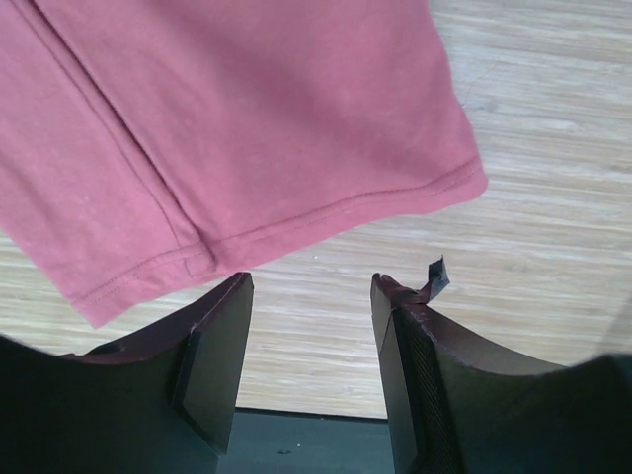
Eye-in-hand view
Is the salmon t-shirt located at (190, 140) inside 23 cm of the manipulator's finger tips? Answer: yep
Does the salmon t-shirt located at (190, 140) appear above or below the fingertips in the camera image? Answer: above
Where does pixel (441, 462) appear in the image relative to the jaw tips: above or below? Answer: below
